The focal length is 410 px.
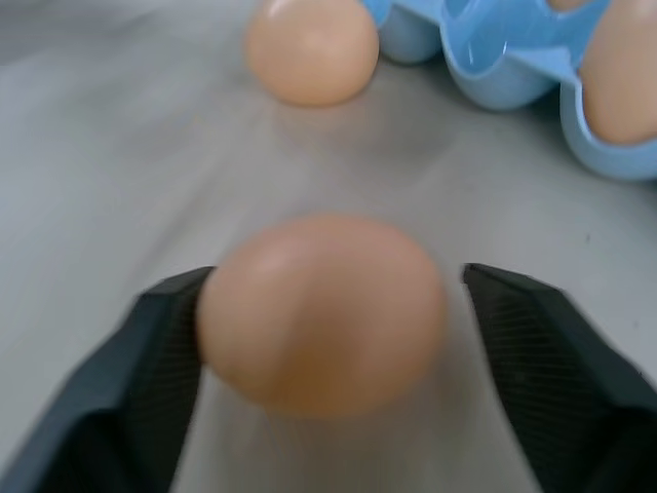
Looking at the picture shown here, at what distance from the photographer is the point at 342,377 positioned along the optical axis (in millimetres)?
75

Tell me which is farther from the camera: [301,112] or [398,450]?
[301,112]

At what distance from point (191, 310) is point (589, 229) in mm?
114

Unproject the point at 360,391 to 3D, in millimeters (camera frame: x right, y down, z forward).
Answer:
(7, 27, 76)

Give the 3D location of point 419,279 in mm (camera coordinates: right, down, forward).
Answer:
(20, 7, 82)

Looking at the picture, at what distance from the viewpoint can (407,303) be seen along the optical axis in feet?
0.256

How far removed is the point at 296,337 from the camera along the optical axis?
2.99 inches

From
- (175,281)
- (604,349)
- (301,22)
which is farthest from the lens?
(301,22)

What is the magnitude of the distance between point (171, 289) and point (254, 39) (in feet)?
0.338

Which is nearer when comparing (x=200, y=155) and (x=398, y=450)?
(x=398, y=450)

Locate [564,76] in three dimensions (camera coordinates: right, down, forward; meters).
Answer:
(0.066, -0.046, 0.110)

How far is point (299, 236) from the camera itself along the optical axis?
0.083 metres

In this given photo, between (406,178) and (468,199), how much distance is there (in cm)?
2.2

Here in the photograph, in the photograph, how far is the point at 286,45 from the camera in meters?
0.140

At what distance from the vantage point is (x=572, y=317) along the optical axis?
0.224ft

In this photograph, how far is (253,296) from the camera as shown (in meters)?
0.078

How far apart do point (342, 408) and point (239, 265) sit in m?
0.035

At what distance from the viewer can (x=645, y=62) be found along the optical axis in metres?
0.099

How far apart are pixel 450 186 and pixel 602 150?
0.139ft

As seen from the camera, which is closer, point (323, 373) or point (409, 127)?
point (323, 373)

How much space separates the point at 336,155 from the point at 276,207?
0.104 ft

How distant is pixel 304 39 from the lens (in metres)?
0.141

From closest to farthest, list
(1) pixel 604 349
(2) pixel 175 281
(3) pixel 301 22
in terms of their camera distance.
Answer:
(1) pixel 604 349 → (2) pixel 175 281 → (3) pixel 301 22
